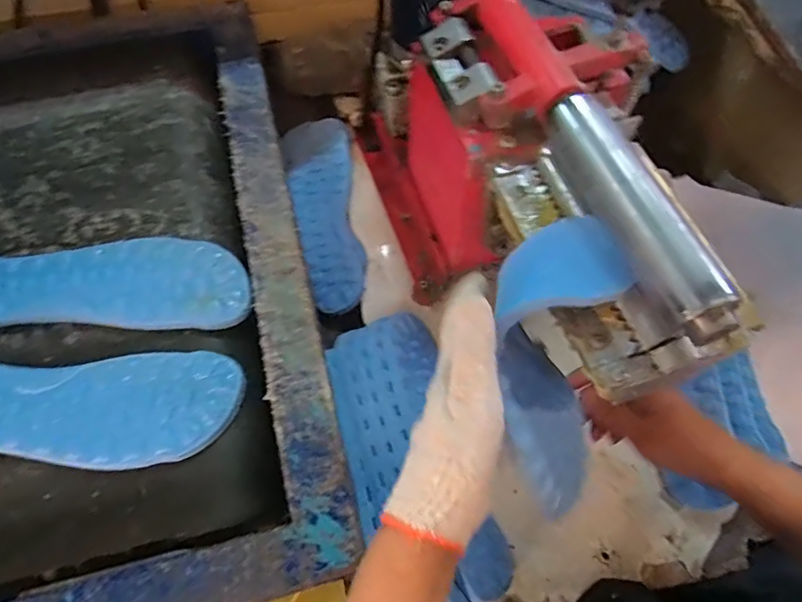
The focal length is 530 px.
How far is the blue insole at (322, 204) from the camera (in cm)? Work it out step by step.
Endpoints: (310, 121), (344, 313)
Actual size ≈ 21.5 cm
Size in the image = √((344 − 310)² + (313 − 121)²) = 195 px
Distance from the camera = focal length × actual size / size in the image = 530 × 21.5 / 195 = 58.4 cm
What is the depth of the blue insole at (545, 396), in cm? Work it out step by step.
Endpoints: (599, 221), (532, 491)
Actual size ≈ 17.7 cm
Size in the image = √((599 − 532)² + (491 − 221)²) = 278 px
Distance from the camera = focal length × actual size / size in the image = 530 × 17.7 / 278 = 33.7 cm
